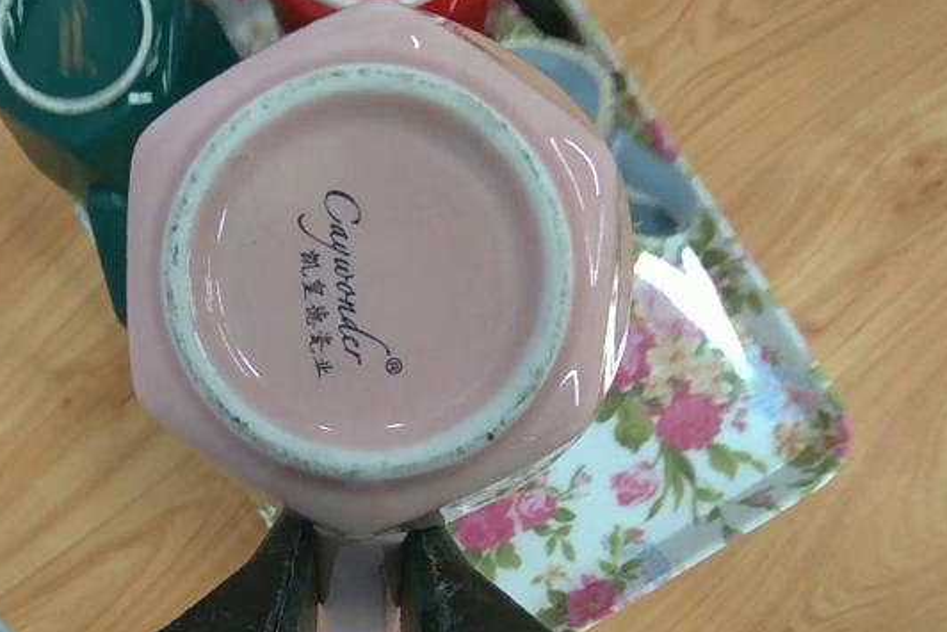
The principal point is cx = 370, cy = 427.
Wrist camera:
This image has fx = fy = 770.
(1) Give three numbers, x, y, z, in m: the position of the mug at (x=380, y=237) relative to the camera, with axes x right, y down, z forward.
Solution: (0.001, -0.022, 0.088)
